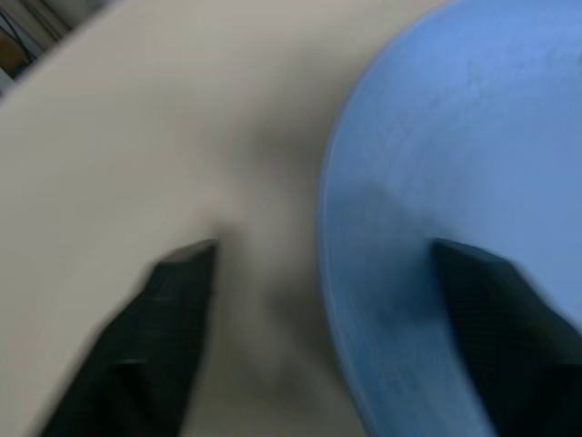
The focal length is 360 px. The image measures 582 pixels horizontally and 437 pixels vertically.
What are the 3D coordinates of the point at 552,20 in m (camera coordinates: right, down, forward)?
(0.095, -0.073, 0.130)

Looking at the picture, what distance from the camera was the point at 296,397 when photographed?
0.302 ft

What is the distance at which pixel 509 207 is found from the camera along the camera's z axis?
4.47 inches

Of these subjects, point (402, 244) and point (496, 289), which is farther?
point (402, 244)

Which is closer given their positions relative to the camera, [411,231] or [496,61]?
[411,231]

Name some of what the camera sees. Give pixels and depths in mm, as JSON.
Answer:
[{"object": "blue plate", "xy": [436, 136], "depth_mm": 118}]

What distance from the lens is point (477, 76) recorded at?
125 mm

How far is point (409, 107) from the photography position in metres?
0.116

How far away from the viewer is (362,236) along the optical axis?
0.101 metres

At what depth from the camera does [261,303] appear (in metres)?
0.103

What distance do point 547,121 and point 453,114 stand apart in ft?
0.133

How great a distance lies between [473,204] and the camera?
0.114 m

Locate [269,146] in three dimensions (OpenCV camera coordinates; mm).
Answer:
(-8, -27, 129)

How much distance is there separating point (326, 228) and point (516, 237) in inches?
2.39

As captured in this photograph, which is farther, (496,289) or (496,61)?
(496,61)

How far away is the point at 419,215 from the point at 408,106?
3.6 centimetres

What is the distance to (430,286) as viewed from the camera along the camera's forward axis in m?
0.098

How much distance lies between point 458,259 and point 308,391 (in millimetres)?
50
